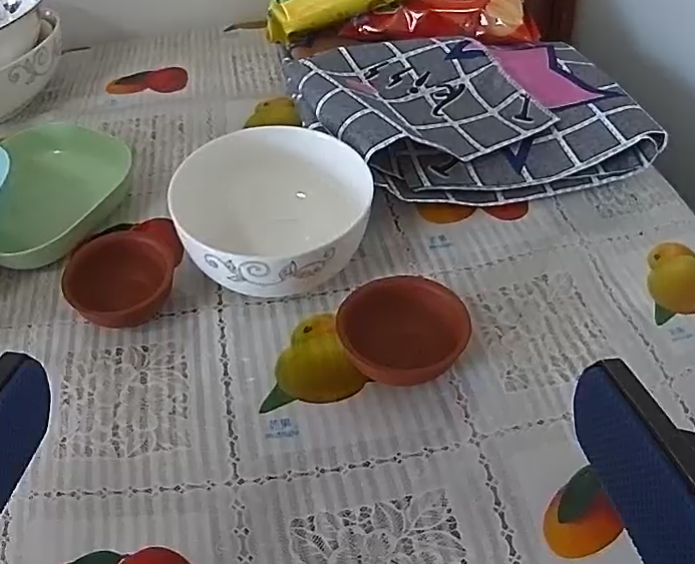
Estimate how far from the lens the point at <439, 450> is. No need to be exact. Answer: The estimated depth of the point at <439, 450> from the camera is 0.31 m.
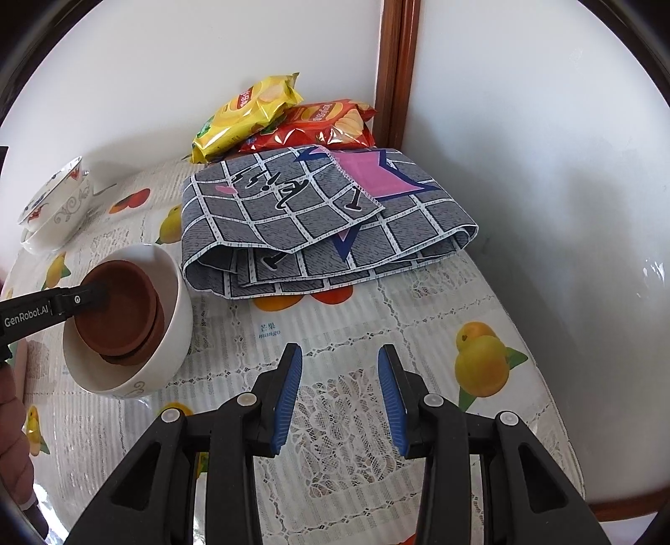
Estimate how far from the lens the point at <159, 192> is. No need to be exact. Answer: The estimated depth of the point at <159, 192> from the camera is 0.31 m.
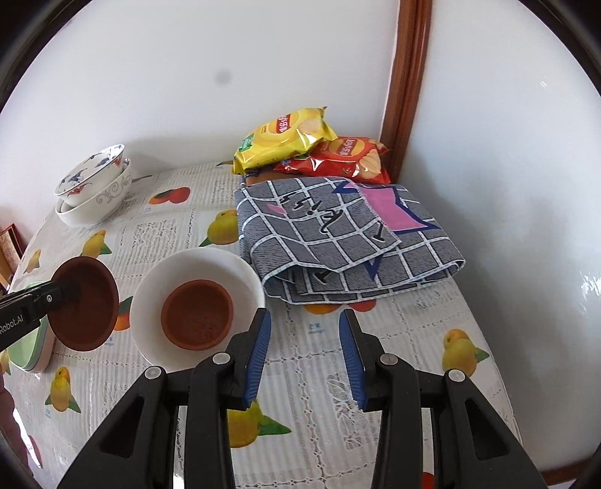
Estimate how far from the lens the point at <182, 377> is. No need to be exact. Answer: The estimated depth of the point at <182, 377> from the camera is 0.07 m.
